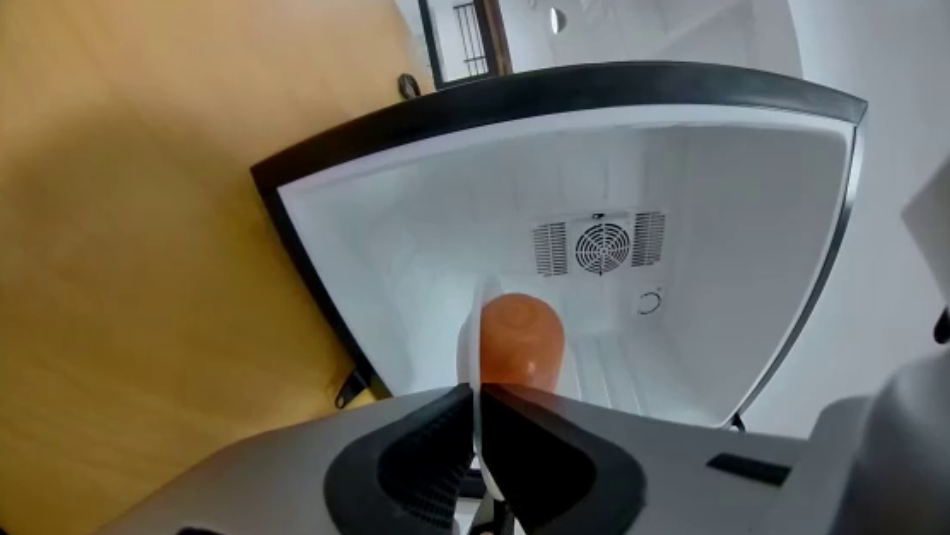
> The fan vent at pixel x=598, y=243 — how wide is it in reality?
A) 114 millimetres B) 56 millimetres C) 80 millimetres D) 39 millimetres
C) 80 millimetres
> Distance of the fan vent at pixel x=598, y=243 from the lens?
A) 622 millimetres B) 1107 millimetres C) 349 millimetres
C) 349 millimetres
